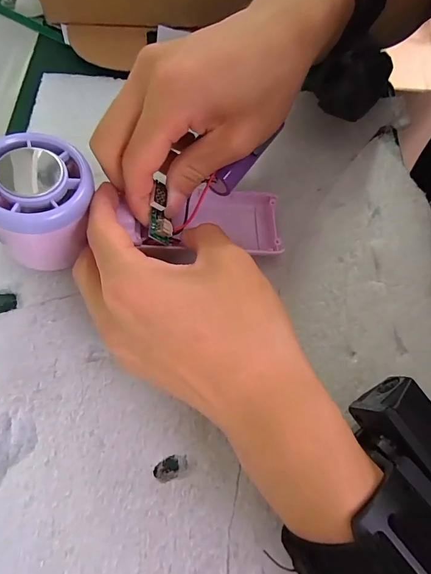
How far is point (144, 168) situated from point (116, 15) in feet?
0.715

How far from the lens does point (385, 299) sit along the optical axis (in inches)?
8.30

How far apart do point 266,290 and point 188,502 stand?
4.36 inches

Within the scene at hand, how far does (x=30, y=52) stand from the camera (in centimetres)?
28.4

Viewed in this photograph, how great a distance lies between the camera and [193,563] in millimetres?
160

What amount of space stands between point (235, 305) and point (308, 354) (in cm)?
8.2

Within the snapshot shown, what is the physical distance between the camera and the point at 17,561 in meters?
0.158

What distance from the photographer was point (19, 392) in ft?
0.601

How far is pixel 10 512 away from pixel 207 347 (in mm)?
129

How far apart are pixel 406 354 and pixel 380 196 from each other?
0.348 feet

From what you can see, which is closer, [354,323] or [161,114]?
[161,114]

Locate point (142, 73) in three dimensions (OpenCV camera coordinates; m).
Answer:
(-0.033, -0.096, 0.153)

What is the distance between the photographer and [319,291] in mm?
212

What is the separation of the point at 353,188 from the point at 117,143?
0.159 m

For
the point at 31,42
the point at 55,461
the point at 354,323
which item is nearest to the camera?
the point at 55,461

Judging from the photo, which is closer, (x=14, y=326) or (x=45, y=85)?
(x=14, y=326)

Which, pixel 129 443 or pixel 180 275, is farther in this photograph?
pixel 129 443

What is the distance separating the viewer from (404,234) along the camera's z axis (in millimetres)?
226

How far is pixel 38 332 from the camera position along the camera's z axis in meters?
0.193

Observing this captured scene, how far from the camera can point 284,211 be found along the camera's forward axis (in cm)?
22.3

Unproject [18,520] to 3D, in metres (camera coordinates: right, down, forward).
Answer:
(-0.092, 0.109, 0.163)

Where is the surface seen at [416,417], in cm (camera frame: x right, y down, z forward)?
(8.9, 5.7, 15.6)

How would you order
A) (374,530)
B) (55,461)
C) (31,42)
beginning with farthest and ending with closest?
1. (31,42)
2. (55,461)
3. (374,530)
